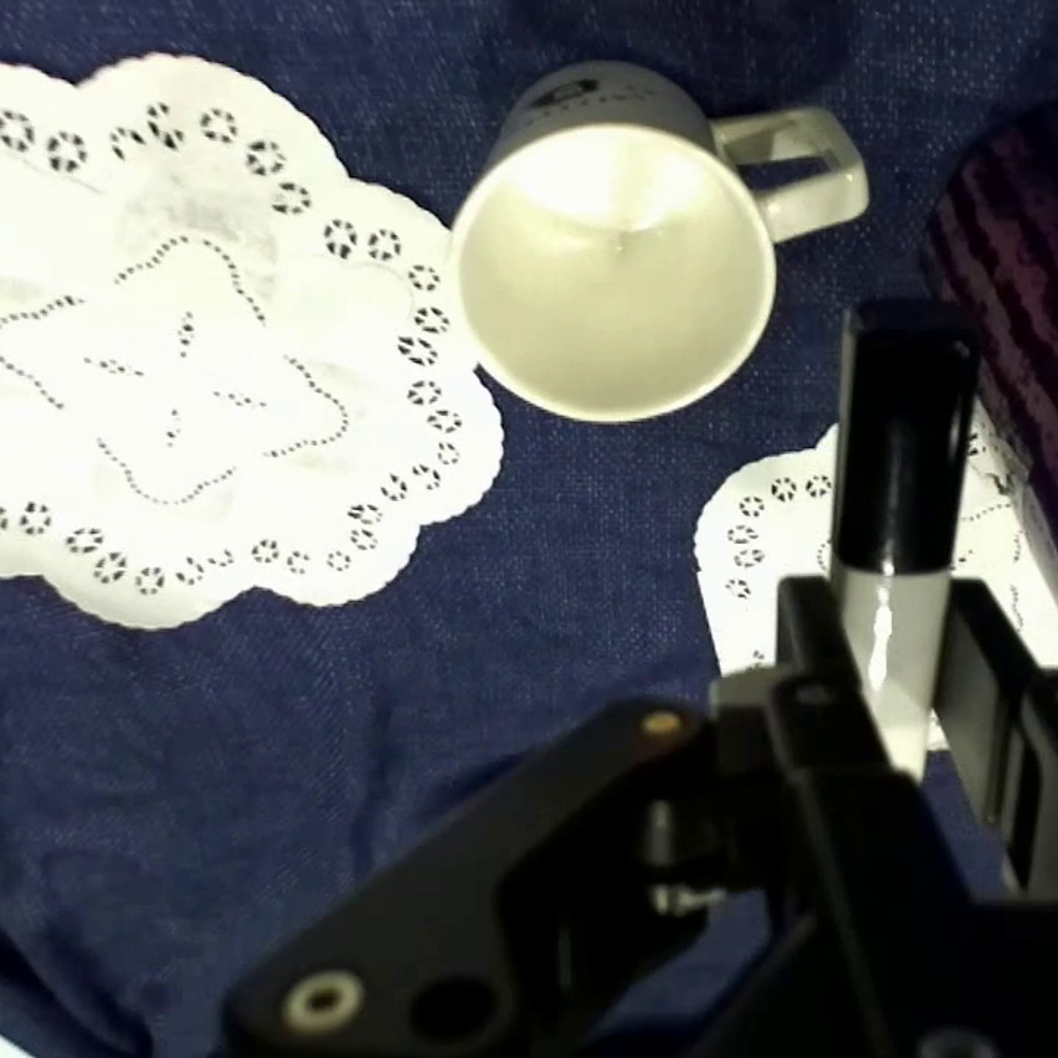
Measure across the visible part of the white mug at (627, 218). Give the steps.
Physical size ≈ 9.7 cm
Endpoints: (504, 122), (765, 327)
Size in the image = √((765 − 504)² + (327 − 122)²) = 332 px
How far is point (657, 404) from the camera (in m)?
0.34
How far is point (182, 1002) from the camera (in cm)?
74.8
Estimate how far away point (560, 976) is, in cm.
10.3
